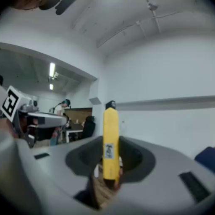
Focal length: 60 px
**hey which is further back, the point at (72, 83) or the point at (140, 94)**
the point at (72, 83)

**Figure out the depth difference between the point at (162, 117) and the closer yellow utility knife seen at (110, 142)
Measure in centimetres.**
61.4 cm

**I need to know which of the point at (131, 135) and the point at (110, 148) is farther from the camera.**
the point at (131, 135)

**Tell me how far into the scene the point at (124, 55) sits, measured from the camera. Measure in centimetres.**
119.7 cm

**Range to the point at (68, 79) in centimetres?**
269.1 cm

